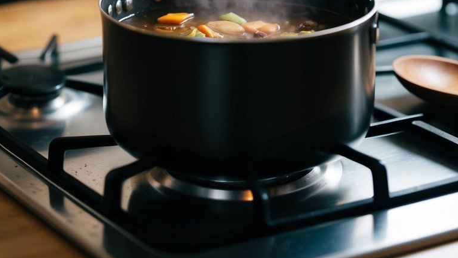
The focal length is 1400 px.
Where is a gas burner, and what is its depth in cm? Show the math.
Pixel: (242, 188)
Endpoints: (150, 184), (340, 178)
Span in the image = sqrt((340 - 150)^2 + (184 - 178)^2) = 190 px
Actual span: about 13.9 cm
Depth = focal length * actual span / span in the image = 1400 * 13.9 / 190 = 102.4 cm
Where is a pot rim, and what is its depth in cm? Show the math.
Pixel: (240, 40)
Endpoints: (98, 5), (376, 8)
Span in the image = sqrt((376 - 98)^2 + (8 - 5)^2) = 278 px
Actual span: about 19.3 cm
Depth = focal length * actual span / span in the image = 1400 * 19.3 / 278 = 97.2 cm
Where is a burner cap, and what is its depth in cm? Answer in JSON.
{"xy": [33, 80], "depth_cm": 118.0}
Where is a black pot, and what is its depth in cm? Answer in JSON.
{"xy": [224, 75], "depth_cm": 94.7}
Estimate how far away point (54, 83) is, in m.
1.177
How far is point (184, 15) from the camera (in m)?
1.110
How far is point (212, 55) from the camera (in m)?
0.944
